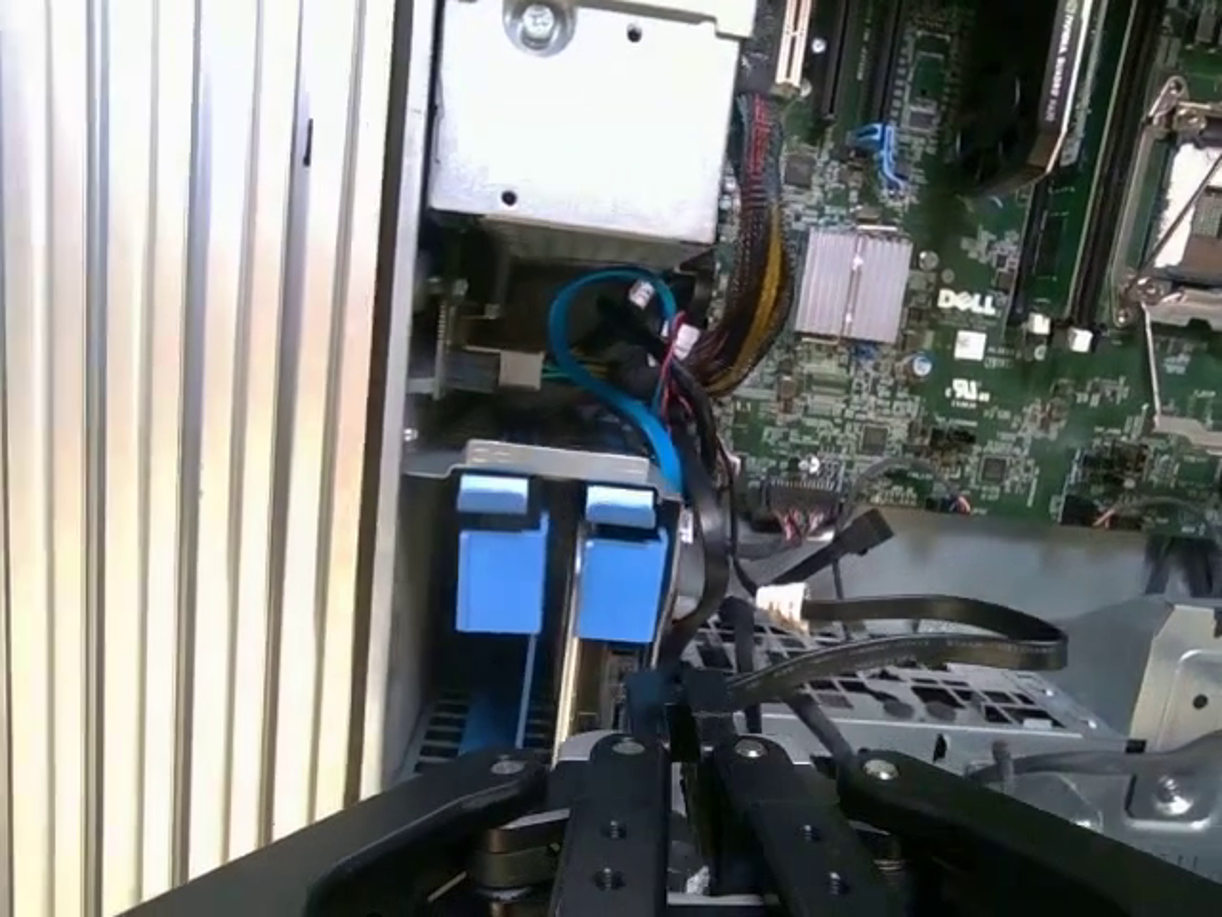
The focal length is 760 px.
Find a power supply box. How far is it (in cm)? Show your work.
Position in the image: (575, 117)
Endpoints: (435, 95), (728, 124)
Apparent size = sqrt((728 - 435)**2 + (124 - 95)**2) = 294 px
True size ~ 6.2 cm
Depth = focal length * true size / apparent size = 760 * 6.2 / 294 = 16.0 cm
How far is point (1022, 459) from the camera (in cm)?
33.5
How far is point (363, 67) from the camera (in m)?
0.304
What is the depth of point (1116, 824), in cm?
28.0
